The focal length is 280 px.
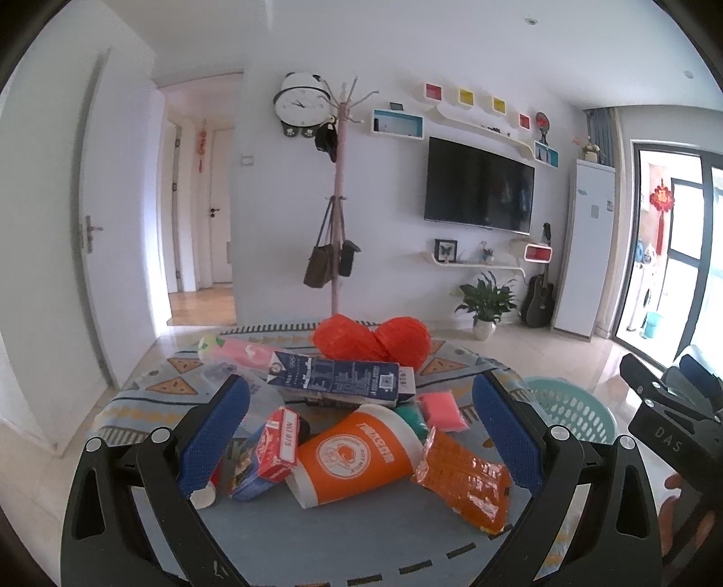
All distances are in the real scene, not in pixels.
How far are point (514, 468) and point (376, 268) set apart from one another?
1.888 meters

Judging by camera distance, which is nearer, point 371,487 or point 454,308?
point 371,487

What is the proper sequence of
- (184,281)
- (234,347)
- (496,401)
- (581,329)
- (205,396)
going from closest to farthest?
1. (496,401)
2. (205,396)
3. (234,347)
4. (581,329)
5. (184,281)

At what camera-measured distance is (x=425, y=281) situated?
6.702ft

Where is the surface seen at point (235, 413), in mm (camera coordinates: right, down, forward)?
(-45, 41, 87)

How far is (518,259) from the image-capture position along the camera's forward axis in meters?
2.160

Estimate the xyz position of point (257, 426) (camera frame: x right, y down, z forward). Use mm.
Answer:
(-104, 128, 245)

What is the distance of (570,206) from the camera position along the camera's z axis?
6.698 ft

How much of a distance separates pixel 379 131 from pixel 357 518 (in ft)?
6.308

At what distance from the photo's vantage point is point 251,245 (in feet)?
5.637

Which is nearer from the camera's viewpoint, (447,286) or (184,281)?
(447,286)

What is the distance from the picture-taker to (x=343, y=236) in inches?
64.28

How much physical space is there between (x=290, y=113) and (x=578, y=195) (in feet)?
8.016

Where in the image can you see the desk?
(316,542)

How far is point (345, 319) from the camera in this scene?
334 mm

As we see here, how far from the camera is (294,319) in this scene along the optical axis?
193.1 centimetres

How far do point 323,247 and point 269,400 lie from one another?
4.475 feet

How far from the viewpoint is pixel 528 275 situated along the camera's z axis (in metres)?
2.232

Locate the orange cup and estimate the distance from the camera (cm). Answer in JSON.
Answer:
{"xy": [357, 461], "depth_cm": 19.6}
